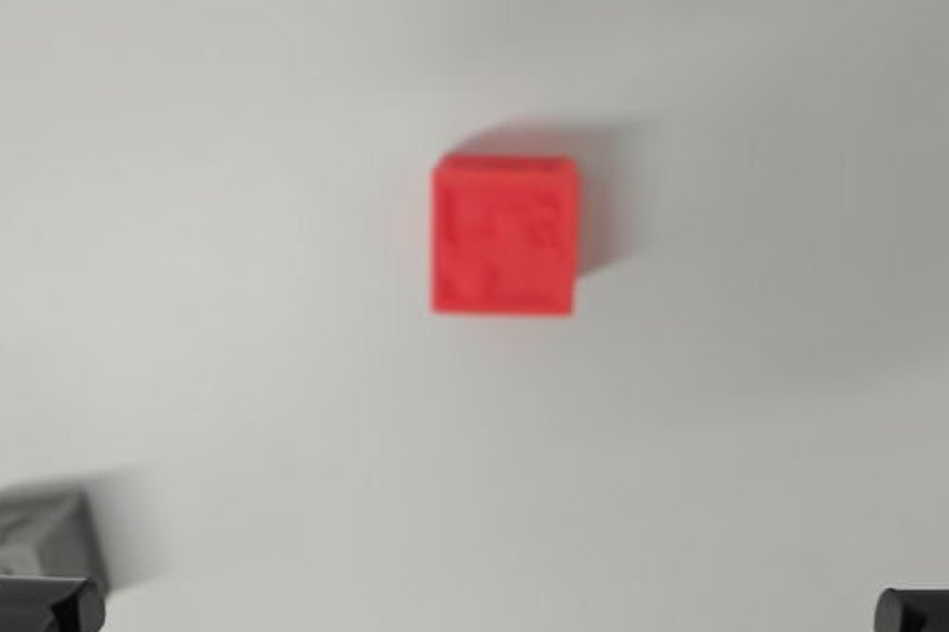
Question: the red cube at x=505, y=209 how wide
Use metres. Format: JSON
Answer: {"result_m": 0.05}

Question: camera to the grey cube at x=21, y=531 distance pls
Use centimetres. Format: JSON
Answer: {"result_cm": 41}

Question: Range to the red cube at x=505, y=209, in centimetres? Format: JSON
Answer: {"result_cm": 36}

